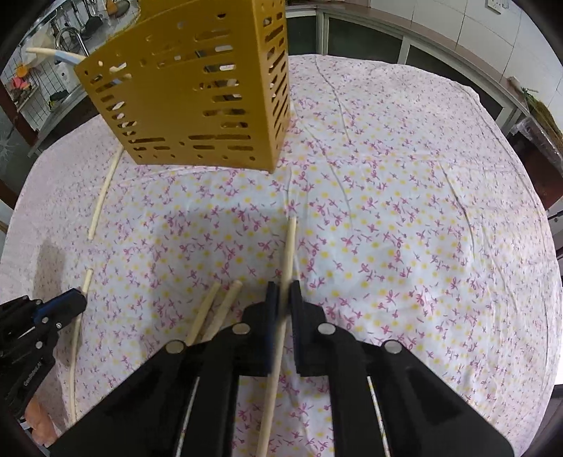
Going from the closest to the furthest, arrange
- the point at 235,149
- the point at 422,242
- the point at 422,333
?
the point at 422,333
the point at 422,242
the point at 235,149

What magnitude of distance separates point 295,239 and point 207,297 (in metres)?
0.07

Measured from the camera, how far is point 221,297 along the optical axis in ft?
0.41

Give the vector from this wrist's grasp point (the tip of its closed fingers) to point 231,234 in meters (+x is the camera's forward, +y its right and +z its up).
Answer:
(0.011, -0.034, 0.034)

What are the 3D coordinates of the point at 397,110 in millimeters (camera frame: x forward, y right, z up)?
(185, 125, 131)

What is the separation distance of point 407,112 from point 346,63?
13.3 cm

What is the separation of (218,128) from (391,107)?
0.604ft

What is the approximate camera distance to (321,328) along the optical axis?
0.262 ft

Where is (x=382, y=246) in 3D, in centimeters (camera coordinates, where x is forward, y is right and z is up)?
(12.8, 6.4, -1.0)

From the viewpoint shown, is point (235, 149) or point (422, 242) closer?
point (422, 242)

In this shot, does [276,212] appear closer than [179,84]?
No

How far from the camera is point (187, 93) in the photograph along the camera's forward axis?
10.3 cm

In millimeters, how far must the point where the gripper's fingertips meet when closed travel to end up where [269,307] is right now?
34

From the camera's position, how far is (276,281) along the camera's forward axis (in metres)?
0.13

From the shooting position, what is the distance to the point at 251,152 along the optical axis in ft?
0.48

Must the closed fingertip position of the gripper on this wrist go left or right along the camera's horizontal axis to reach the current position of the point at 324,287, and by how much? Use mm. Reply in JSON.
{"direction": "right", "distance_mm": 24}

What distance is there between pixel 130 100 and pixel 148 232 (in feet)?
0.34

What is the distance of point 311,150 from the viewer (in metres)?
0.17

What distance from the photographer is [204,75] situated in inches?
3.61

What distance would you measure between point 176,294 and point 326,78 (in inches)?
10.79

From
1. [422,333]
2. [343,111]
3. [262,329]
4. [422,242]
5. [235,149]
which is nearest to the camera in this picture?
[262,329]

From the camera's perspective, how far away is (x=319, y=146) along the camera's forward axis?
6.56 inches

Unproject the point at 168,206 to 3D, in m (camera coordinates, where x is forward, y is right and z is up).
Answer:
(0.154, -0.089, 0.019)

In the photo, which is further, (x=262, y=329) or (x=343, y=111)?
(x=343, y=111)

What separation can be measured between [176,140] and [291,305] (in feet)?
0.47

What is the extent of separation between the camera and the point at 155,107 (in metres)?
0.11

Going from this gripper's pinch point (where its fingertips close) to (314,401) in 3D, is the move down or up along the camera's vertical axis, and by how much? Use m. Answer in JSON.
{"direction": "down", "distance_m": 0.061}
